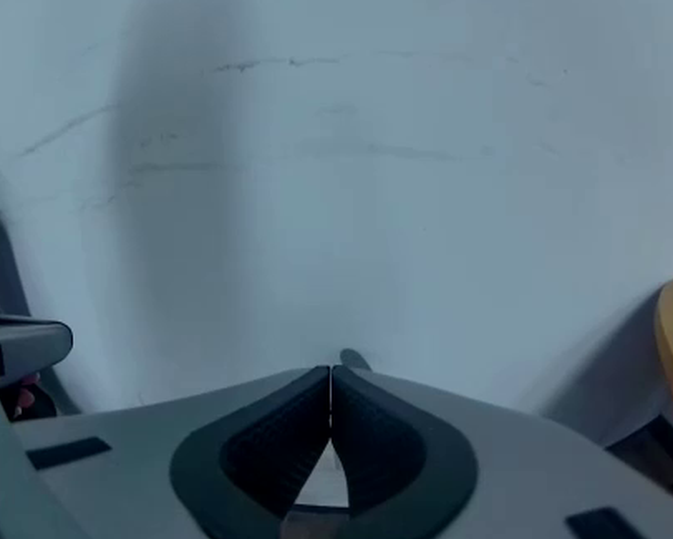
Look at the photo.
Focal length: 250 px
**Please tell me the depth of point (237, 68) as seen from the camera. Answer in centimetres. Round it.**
approx. 22 cm

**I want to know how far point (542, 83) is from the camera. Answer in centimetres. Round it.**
approx. 20 cm

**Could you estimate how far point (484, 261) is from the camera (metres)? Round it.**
approx. 0.29 m

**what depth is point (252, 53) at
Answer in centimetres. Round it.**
approx. 22 cm

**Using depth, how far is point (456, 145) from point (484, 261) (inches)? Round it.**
approx. 6 in

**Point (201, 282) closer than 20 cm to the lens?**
no

